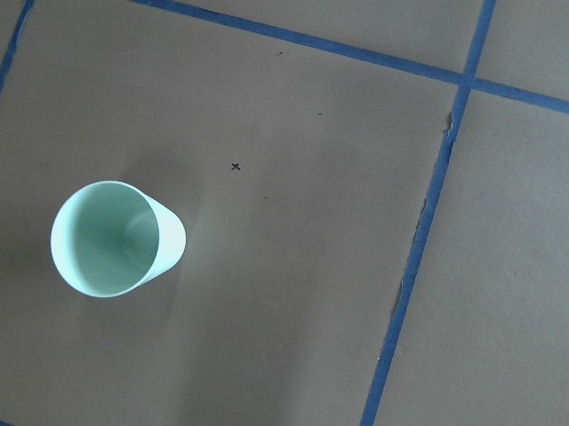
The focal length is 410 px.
- Range to point x=430, y=297 in m?
= 0.331
- From this vantage point, how far off is point x=470, y=129 in m?
= 0.339
- Point x=171, y=27 — depth in m?
= 0.366
- distance from camera to point x=120, y=239 in m?
= 0.347
- Please verify whether the lens is less than 0.7 m from point x=50, y=399.
= Yep.
- Let me check the distance from point x=120, y=239 to point x=430, y=297. Answer in m.
= 0.261
